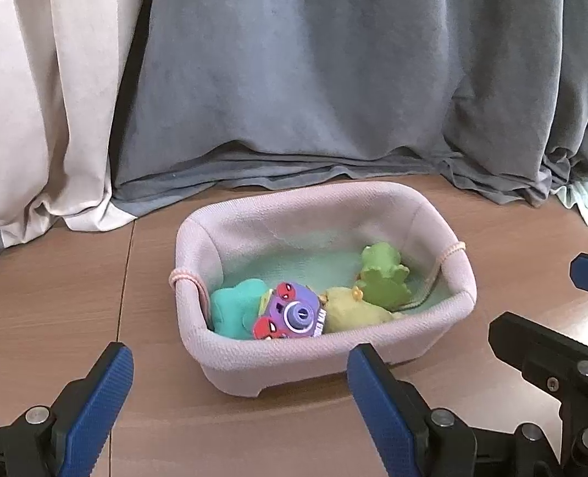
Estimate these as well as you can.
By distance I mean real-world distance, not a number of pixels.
range the spot at (x=82, y=60) to the spot at (x=178, y=447) = 38.1 centimeters
the spot at (x=82, y=60) camera depth = 25.8 centimeters
the spot at (x=214, y=458) depth from viewpoint = 22.7 centimeters
farther one between the spot at (x=25, y=339) and the spot at (x=377, y=90) = the spot at (x=377, y=90)
distance between the spot at (x=314, y=356) and the spot at (x=377, y=90) = 34.3 centimeters
the spot at (x=178, y=447) z distance from camera = 22.9 centimeters
sensor-to-spot at (x=314, y=356) distance = 20.3 centimeters
the spot at (x=303, y=365) camera depth = 21.5 centimeters
